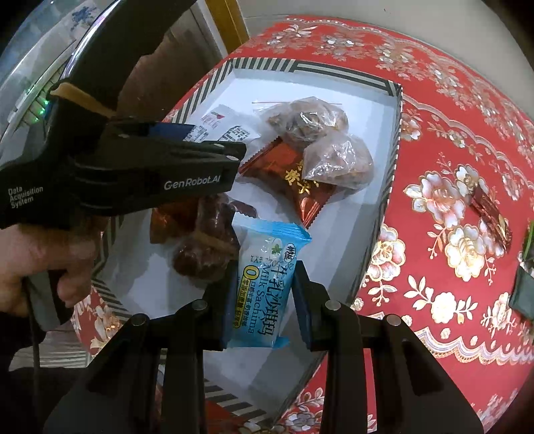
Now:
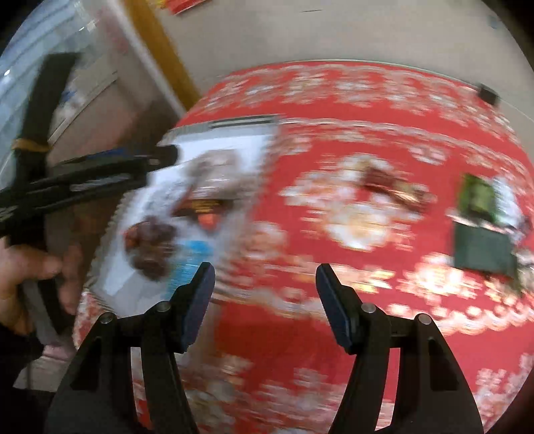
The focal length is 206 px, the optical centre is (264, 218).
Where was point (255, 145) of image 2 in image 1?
[360, 111]
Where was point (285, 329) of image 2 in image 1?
hidden
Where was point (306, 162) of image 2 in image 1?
[422, 157]
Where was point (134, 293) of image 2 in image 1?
[169, 295]
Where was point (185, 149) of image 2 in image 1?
[247, 88]
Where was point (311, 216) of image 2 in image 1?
[433, 230]
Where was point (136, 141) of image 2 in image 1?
[162, 73]
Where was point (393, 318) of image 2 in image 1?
on the gripper
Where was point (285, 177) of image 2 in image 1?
[403, 169]
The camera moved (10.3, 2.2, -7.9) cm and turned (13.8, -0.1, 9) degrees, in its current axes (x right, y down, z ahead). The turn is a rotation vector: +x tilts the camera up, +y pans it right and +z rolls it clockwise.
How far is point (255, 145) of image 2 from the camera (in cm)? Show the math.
Match in image 1: (360, 111)
Lens distortion: too large to triangulate
Depth by eye ≈ 29.1 cm
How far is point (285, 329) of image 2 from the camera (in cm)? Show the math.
Match in image 1: hidden, so can't triangulate
Depth by eye ≈ 16.5 cm
